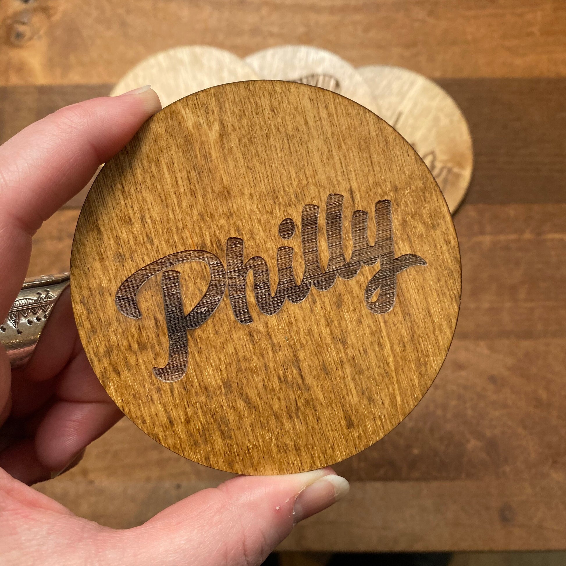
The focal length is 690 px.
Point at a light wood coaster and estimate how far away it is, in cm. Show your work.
Location: (266, 279)
Opposite edges: (238, 83), (291, 471)
Span in the image = sqrt((291 - 238)^2 + (471 - 83)^2) = 392 px
True span ≈ 9.4 cm
Distance = focal length * true span / span in the image = 690 * 9.4 / 392 = 16.5 cm
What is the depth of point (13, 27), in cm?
24.7
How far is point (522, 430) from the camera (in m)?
0.23
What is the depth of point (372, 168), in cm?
16.5
